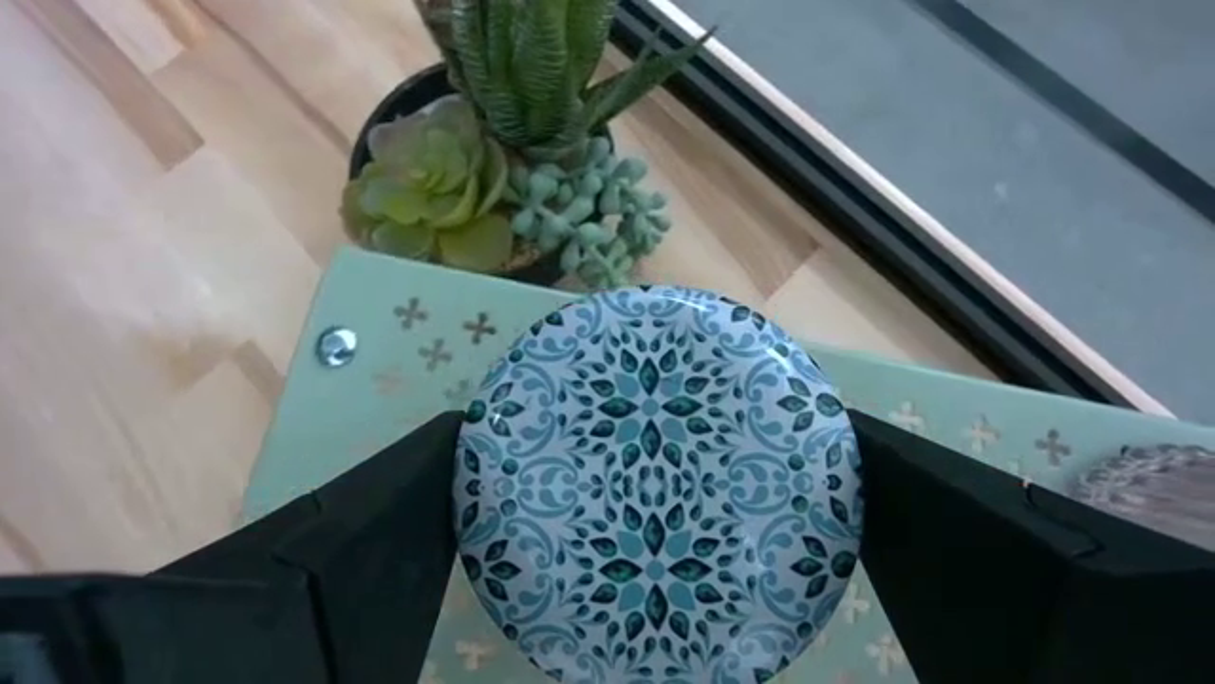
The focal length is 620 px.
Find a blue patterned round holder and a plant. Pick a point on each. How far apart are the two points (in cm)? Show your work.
Blue patterned round holder: pixel (659, 504), depth ≈ 8.6 cm
Plant: pixel (420, 200), depth ≈ 21.4 cm
Gap in the image plane ≈ 10.1 cm
Depth gap = 21.4 − 8.6 = 12.8 cm
Total distance = √(gap in the image plane² + depth gap²) = √(10.1² + 12.8²) = 16.3 cm
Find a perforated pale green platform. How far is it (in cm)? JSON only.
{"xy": [437, 320], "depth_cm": 13.8}
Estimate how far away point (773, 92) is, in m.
0.30
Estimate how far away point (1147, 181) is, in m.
1.22
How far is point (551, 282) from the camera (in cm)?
23.4
